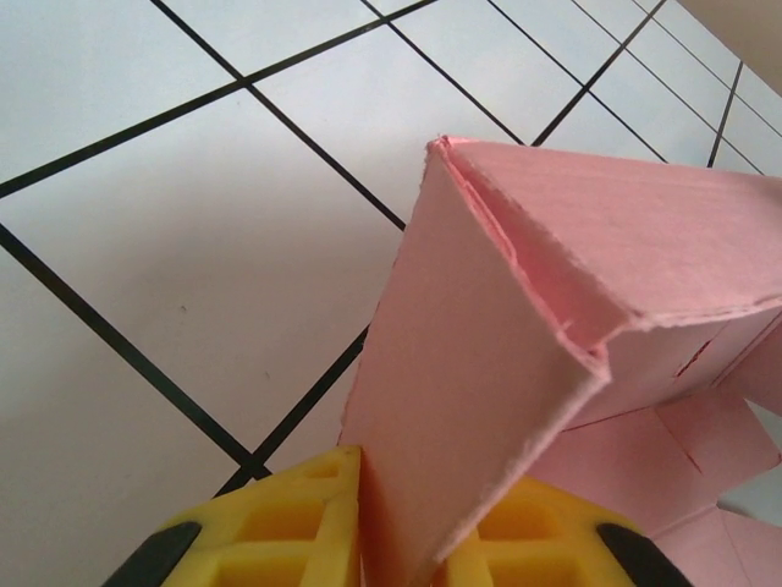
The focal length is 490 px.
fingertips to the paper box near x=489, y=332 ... 5 centimeters
